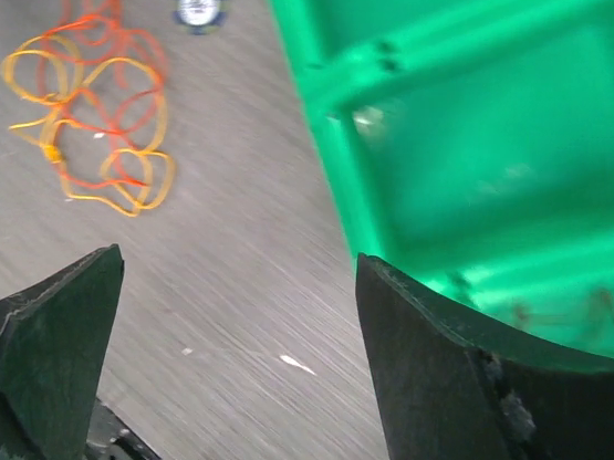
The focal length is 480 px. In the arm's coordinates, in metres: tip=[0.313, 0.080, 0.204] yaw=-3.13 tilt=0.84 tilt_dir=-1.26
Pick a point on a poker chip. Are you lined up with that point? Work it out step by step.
Poker chip: at (203, 1)
Spot straight below the gripper: (327, 208)
Offset right in the picture ~ -0.090 m
Offset up in the picture ~ 0.146 m
Picture right, in the arm's axes = (cos(yaw), sin(yaw)) = (cos(-3.13), sin(-3.13)) = (-1.000, -0.012)
Picture up, in the arm's axes = (-sin(yaw), cos(yaw)) = (0.012, -1.000)
Move = offset right * picture right + offset up * picture up = -0.090 * (-1.000, -0.012) + 0.146 * (0.012, -1.000) = (0.092, -0.145) m
Target = tip + move = (0.313, 0.080) + (0.092, -0.145) = (0.405, -0.065) m
Length of the move = sqrt(0.092**2 + (-0.145)**2) = 0.172 m
Lined up (within 0.02 m)? 0.172 >= 0.02, so no
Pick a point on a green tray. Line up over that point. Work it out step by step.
Green tray: at (502, 62)
Spot straight below the gripper: (327, 208)
Offset right in the picture ~ 0.103 m
Offset up in the picture ~ 0.093 m
Picture right, in the arm's axes = (cos(yaw), sin(yaw)) = (cos(-3.13), sin(-3.13)) = (-1.000, -0.012)
Picture up, in the arm's axes = (-sin(yaw), cos(yaw)) = (0.012, -1.000)
Move = offset right * picture right + offset up * picture up = 0.103 * (-1.000, -0.012) + 0.093 * (0.012, -1.000) = (-0.102, -0.094) m
Target = tip + move = (0.313, 0.080) + (-0.102, -0.094) = (0.211, -0.014) m
Length of the move = sqrt((-0.102)**2 + (-0.094)**2) = 0.139 m
Already lined up (within 0.02 m)? 0.139 >= 0.02, so no
